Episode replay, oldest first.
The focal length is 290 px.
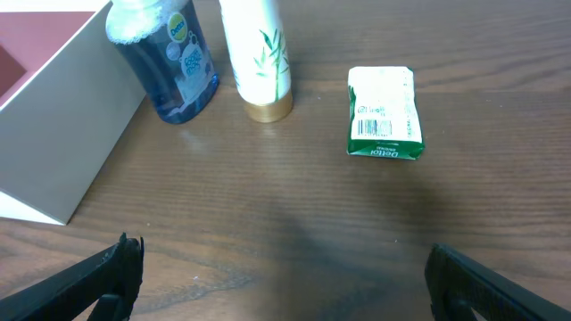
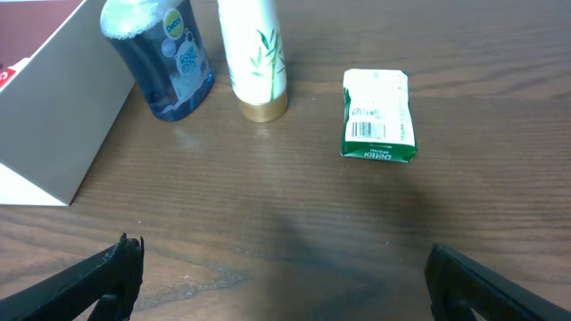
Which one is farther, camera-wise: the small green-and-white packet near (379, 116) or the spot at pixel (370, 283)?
The small green-and-white packet near (379, 116).
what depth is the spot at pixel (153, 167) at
25.3 cm.
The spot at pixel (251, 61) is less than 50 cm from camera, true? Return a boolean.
True
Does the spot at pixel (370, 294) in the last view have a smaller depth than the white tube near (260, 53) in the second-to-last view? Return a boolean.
True
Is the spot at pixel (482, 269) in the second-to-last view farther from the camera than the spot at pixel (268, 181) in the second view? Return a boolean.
False
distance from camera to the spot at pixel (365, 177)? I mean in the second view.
23.2 cm.
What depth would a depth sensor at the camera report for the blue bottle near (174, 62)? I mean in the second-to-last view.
24.3 cm.
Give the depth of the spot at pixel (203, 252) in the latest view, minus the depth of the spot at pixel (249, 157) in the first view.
-4.7 cm.
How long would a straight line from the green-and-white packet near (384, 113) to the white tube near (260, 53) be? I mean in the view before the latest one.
10.8 cm.
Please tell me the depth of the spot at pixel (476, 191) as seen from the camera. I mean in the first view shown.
21.3 cm.
